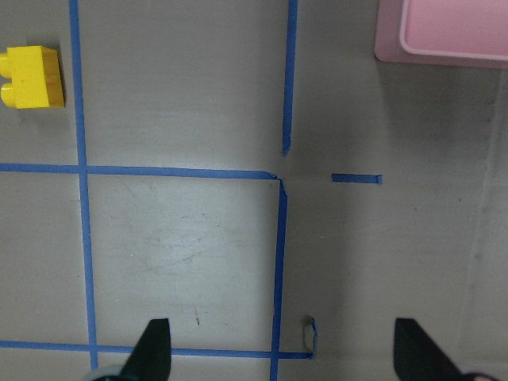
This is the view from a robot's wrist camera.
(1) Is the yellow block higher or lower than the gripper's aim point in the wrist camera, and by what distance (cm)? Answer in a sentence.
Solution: The vertical component of the yellow block's offset from the gripper axis, in the wrist image, is 16.2 cm up.
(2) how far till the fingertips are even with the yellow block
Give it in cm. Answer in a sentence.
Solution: Counting only the direction the gripper points, the yellow block is ahead of the jaw tips by 24.5 cm.
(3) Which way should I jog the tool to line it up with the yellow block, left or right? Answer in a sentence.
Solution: Relative to my fingers, the yellow block is on my left.
